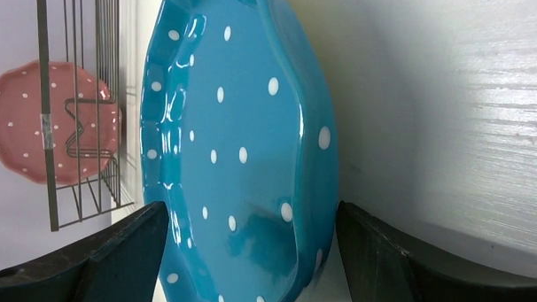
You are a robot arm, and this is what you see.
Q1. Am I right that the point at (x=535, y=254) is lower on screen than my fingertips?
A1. yes

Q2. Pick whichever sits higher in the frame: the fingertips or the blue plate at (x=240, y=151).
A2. the blue plate at (x=240, y=151)

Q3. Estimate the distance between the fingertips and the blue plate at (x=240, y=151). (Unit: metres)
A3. 0.028

